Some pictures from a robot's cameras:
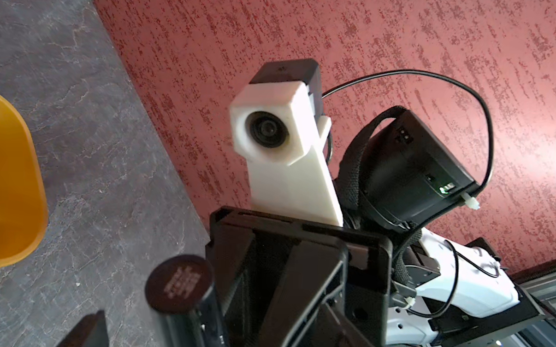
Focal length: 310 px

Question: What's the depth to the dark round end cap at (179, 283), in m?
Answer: about 0.087 metres

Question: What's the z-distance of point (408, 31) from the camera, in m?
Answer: about 0.693 metres

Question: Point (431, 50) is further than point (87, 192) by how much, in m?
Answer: about 0.292 metres

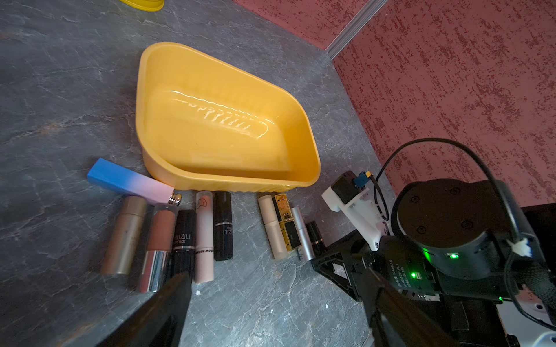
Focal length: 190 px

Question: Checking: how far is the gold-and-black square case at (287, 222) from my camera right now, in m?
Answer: about 0.285 metres

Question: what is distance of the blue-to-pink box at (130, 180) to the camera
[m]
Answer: about 0.191 metres

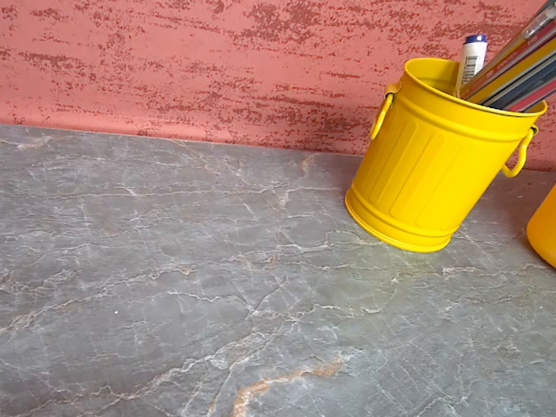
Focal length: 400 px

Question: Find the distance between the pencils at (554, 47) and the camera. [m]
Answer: about 0.286 metres

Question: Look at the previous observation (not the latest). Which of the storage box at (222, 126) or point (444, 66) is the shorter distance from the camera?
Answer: the storage box at (222, 126)

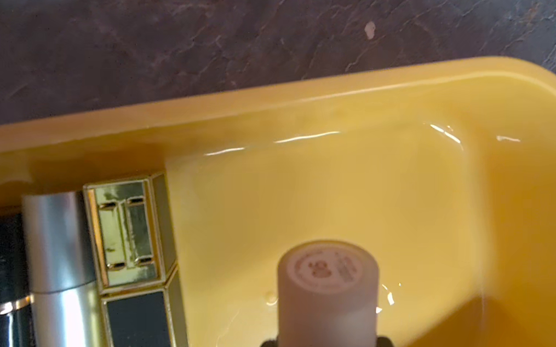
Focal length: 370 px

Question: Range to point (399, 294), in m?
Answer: about 0.180 metres

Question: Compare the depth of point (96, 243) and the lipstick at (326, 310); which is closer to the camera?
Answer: the lipstick at (326, 310)

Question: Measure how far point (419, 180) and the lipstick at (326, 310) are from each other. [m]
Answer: about 0.123 metres

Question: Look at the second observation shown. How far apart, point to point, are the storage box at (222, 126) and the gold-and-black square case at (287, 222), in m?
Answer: about 0.169 metres

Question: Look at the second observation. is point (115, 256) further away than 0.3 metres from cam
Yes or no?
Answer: no

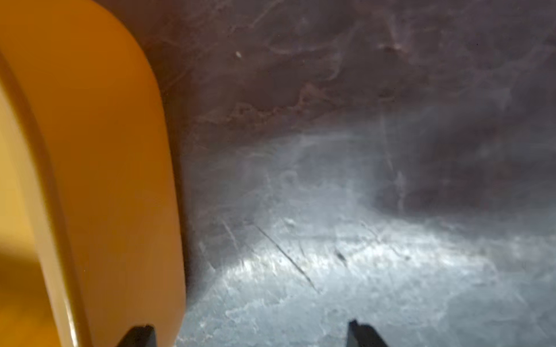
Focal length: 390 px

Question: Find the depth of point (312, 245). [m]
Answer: about 0.138 metres

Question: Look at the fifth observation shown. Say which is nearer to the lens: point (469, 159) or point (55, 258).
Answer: point (55, 258)

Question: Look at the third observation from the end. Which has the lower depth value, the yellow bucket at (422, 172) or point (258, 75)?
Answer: the yellow bucket at (422, 172)

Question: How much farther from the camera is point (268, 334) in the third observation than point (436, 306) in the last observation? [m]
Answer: 0.130 metres

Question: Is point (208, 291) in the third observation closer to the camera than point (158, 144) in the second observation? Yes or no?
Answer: no

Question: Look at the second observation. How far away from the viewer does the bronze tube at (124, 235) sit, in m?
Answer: about 0.174 metres

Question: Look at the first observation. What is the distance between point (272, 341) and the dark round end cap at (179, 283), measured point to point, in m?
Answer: about 0.052 metres

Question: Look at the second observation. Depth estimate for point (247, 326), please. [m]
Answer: about 0.222 metres

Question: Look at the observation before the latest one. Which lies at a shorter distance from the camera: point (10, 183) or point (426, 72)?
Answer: point (426, 72)

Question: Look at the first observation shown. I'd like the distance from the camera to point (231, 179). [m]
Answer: about 0.777 metres

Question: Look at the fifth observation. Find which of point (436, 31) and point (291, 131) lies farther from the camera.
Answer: point (291, 131)

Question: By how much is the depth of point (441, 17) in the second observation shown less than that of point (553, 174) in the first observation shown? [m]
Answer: 0.184 metres

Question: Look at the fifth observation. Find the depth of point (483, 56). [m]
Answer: about 0.101 metres

